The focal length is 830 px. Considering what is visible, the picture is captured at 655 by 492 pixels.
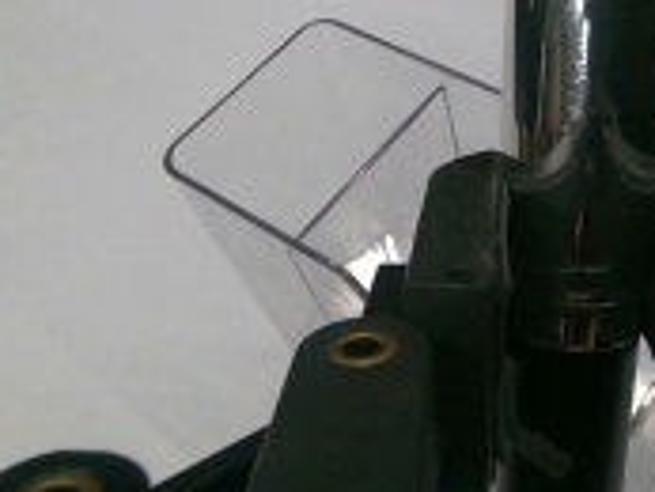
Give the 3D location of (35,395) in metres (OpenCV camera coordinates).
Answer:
(-0.095, 0.050, 0.309)

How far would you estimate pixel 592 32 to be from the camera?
7.3 centimetres

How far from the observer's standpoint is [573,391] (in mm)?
85

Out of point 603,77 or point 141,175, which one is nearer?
point 603,77

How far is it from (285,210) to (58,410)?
0.379 ft

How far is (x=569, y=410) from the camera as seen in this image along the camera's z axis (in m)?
0.086

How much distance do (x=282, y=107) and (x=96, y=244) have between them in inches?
5.47

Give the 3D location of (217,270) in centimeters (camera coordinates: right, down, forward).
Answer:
(-3.8, 0.9, 31.8)

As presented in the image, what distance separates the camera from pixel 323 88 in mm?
235

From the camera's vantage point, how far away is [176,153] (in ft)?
0.697

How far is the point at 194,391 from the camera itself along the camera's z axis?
29.3 cm

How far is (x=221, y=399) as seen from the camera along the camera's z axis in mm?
289

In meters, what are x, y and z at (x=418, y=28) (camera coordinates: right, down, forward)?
(0.041, -0.098, 0.367)

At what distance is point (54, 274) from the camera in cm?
33.7

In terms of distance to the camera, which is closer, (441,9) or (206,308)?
(206,308)

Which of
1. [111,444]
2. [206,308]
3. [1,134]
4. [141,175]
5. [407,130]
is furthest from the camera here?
[1,134]

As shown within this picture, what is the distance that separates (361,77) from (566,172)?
0.161 m

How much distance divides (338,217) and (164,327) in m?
0.129

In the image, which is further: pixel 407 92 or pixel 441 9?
pixel 441 9

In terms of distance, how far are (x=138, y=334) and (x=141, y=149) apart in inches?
3.53

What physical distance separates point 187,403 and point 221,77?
6.04 inches

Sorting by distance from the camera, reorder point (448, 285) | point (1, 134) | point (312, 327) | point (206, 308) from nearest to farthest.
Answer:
point (448, 285) → point (312, 327) → point (206, 308) → point (1, 134)

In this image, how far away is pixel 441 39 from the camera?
1.180 ft
